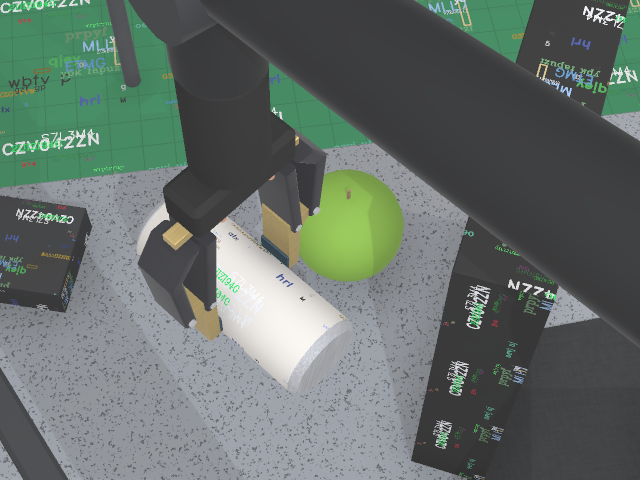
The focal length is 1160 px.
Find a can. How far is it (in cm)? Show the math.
Position in the image: (269, 308)
Opposite edges: (235, 342), (294, 273)
Span in pixels = √((294 − 235)² + (342 − 273)²) = 91 px
True span ≈ 5.2 cm
Depth = focal length × true span / span in pixels = 1160 × 5.2 / 91 = 66.3 cm
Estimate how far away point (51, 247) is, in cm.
86.0
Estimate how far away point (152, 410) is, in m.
0.83
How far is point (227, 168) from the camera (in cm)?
53.2
